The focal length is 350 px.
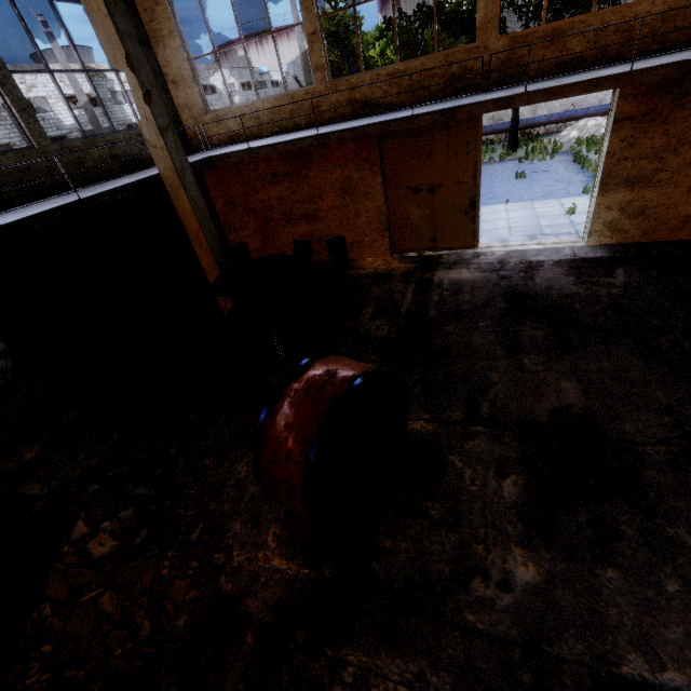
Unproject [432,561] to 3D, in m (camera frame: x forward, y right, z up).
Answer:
(4.10, 1.03, -2.57)

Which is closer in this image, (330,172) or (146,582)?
(146,582)

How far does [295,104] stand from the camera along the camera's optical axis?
9.76 meters

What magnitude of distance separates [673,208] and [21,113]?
15.1 m

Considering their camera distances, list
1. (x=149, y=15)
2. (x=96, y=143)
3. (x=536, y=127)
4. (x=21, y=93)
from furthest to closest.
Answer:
(x=536, y=127) > (x=149, y=15) > (x=96, y=143) > (x=21, y=93)

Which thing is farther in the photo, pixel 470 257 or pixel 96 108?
pixel 96 108

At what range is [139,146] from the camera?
381 inches

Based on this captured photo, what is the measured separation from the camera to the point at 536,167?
18.8 m

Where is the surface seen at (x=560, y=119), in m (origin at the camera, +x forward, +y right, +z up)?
(23.88, 14.88, 15.63)

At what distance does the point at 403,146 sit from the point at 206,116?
20.2 feet

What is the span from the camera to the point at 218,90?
144 feet

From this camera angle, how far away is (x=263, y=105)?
10016 mm

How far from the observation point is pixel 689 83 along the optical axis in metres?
7.30

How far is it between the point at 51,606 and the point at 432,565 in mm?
4623

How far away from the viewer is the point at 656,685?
3006mm

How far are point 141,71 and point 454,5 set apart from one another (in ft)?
67.5

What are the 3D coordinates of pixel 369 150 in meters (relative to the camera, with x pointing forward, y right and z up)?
(9.91, 0.70, 5.59)

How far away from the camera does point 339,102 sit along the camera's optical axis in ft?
30.9

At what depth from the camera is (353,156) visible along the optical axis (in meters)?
10.1

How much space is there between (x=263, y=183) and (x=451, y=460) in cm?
1041

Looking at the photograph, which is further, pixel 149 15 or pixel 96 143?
pixel 149 15

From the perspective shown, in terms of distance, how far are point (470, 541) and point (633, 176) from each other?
9603mm

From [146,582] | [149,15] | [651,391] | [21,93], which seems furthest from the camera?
[149,15]
